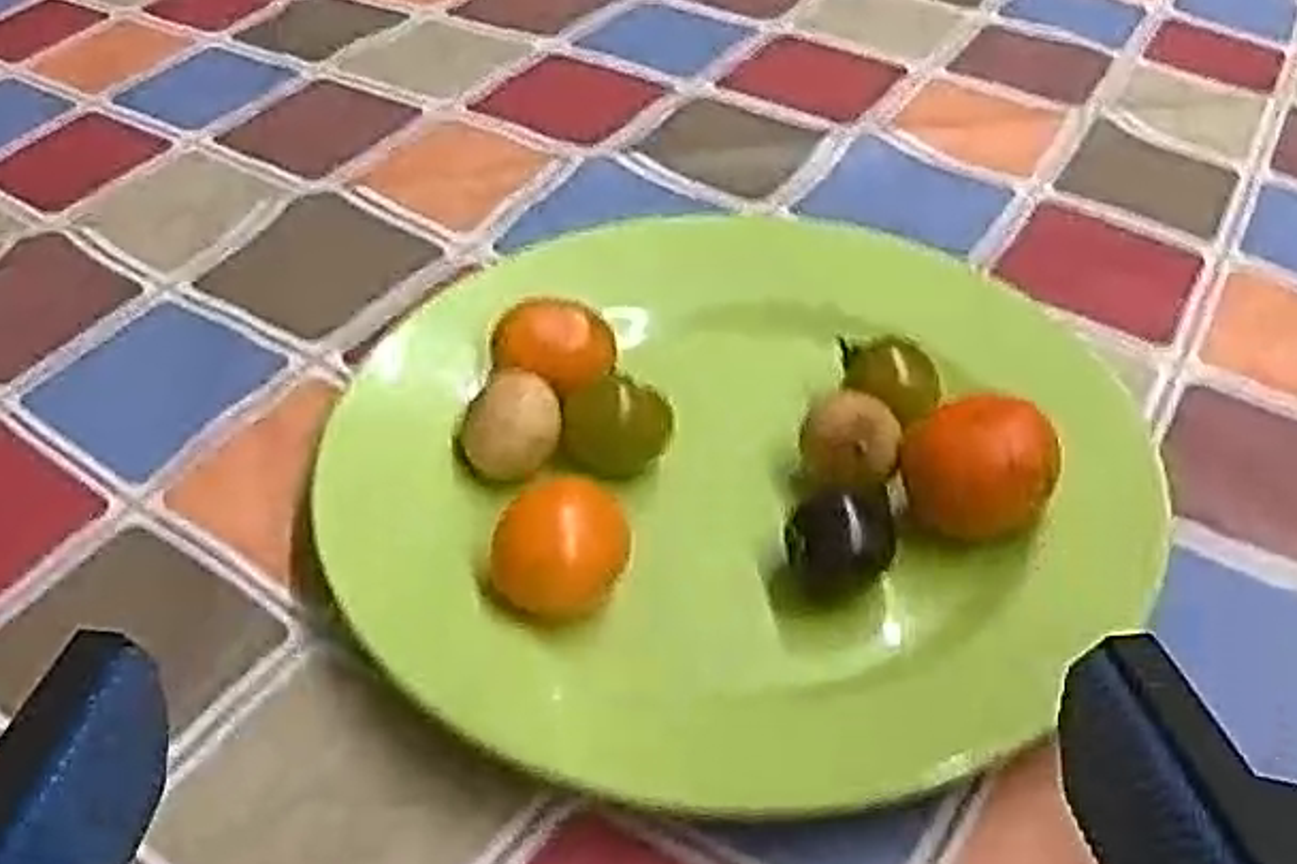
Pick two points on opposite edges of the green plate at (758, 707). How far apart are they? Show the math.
Physical span ≈ 21.7 cm
Opposite edges: (317, 447), (1161, 588)
Apparent span = √((1161 - 317)² + (588 - 447)²) = 856 px
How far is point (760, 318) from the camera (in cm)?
40.1
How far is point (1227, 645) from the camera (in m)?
0.297
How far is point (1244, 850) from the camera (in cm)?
8.2
